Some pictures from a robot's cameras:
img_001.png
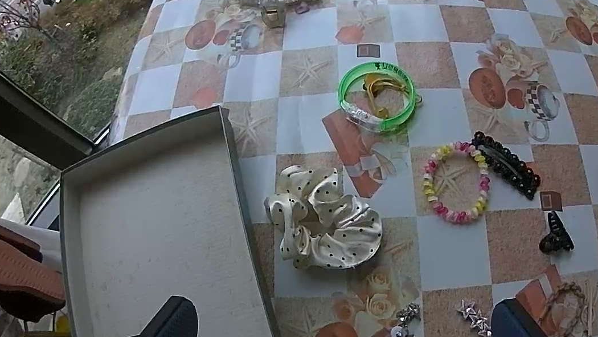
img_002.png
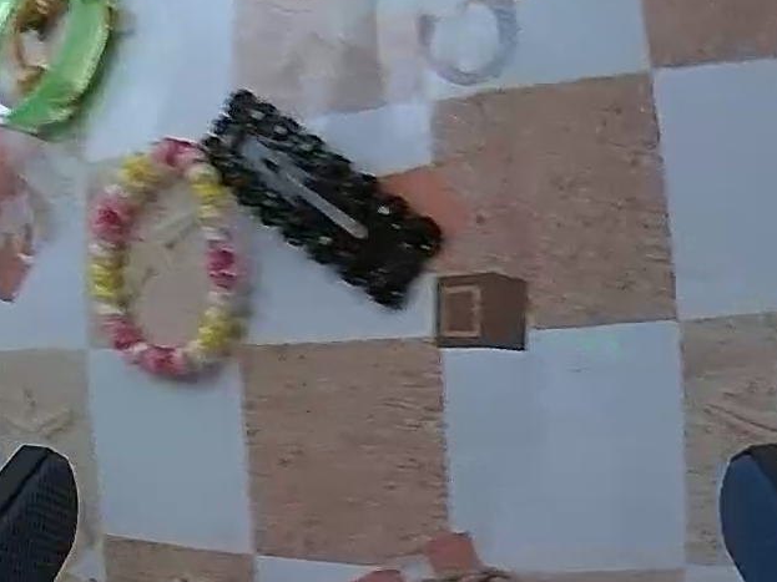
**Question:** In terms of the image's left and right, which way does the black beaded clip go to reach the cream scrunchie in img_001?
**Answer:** left

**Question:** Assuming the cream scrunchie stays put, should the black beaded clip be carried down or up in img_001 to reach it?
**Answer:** down

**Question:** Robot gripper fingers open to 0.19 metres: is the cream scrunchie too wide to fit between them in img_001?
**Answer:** No

